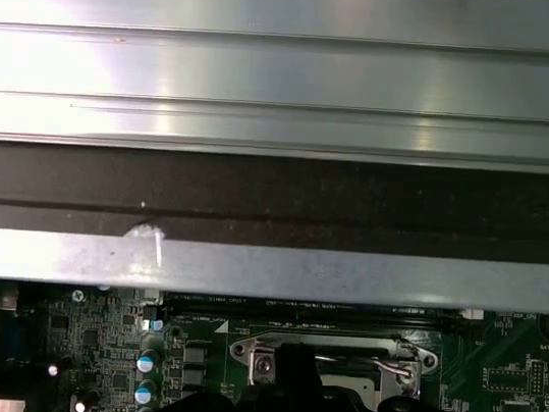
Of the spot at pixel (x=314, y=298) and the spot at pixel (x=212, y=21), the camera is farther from the spot at pixel (x=212, y=21).
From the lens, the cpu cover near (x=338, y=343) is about 20.1 cm away.
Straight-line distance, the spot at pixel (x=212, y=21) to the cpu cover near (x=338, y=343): 18.5 cm.
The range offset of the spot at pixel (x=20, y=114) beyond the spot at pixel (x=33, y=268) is 16.8 cm.
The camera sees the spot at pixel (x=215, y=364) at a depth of 19.9 cm.
